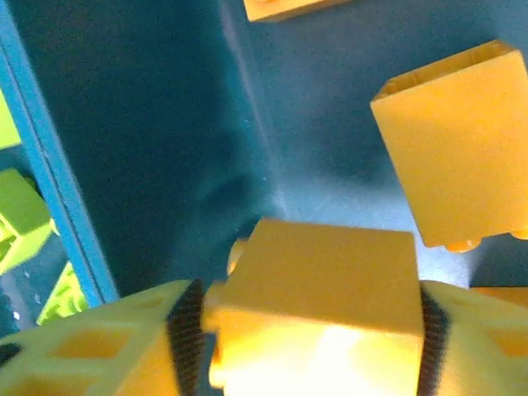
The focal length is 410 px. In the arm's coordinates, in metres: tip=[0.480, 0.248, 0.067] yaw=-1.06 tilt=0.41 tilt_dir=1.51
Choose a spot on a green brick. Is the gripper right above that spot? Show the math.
Green brick: pixel (5, 215)
Going straight down, the gripper lands at: (305, 301)
Offset right in the picture ≈ -0.141 m
Offset up in the picture ≈ -0.009 m (measured in the arm's xy plane; from this camera angle, the point appears above the landing spot)
Picture right, in the arm's axes = (cos(yaw), sin(yaw)) = (cos(-1.06), sin(-1.06)) = (0.489, -0.872)
Picture up, in the arm's axes = (-sin(yaw), cos(yaw)) = (0.872, 0.489)
Move = offset right * picture right + offset up * picture up = -0.141 * (0.489, -0.872) + (-0.009) * (0.872, 0.489) = (-0.077, 0.119) m
Target = tip + move = (0.480, 0.248) + (-0.077, 0.119) = (0.403, 0.367) m
Length of the move = sqrt((-0.077)^2 + 0.119^2) = 0.142 m
Lined up (within 0.02 m)? 0.142 >= 0.02, so no
